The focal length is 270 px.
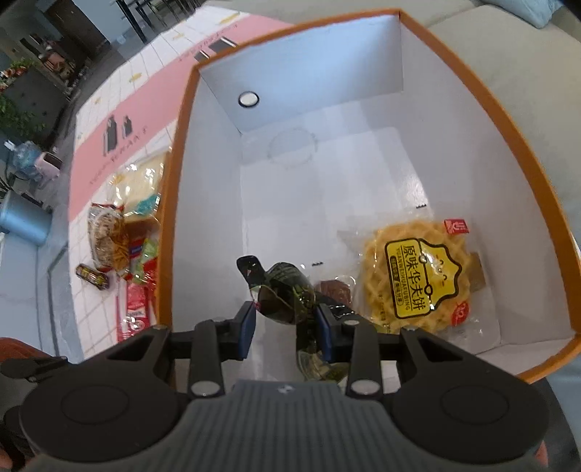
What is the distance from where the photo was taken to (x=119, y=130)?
1.494 ft

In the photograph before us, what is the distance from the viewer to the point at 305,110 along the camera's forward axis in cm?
28.9

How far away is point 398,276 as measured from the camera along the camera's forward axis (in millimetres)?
174

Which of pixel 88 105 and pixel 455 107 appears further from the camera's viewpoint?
pixel 88 105

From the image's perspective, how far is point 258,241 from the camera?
0.837 feet

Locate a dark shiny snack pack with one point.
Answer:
[287,298]

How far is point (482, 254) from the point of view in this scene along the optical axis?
0.176 m

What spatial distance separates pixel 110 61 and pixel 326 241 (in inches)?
159.81

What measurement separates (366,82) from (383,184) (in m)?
0.125

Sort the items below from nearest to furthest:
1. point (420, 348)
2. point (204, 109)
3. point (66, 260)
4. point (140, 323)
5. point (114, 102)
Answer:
point (420, 348) < point (204, 109) < point (140, 323) < point (114, 102) < point (66, 260)

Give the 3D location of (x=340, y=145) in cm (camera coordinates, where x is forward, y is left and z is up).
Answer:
(26.3, -5.6, 10.2)

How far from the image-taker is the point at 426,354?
73 millimetres

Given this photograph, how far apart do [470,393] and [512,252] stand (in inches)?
5.41

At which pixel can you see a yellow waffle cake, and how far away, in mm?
(414, 280), 168 mm

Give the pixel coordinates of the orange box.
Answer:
[537,182]

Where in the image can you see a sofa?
(508,40)

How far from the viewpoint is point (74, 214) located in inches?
16.24

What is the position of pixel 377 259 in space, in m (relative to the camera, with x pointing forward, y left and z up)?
(0.189, -0.066, -0.010)

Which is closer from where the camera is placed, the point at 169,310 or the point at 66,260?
the point at 169,310

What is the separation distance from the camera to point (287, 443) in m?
0.039

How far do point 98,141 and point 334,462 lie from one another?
2.245 ft
